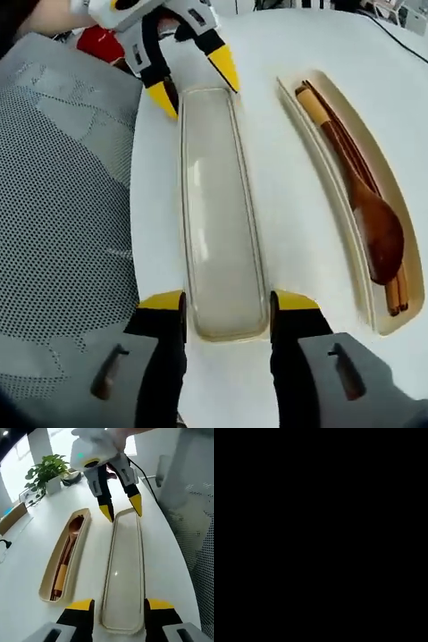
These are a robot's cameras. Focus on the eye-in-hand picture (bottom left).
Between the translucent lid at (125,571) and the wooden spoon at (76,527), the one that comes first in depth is the translucent lid.
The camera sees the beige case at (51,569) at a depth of 16 cm.
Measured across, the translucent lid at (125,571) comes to 5 cm.
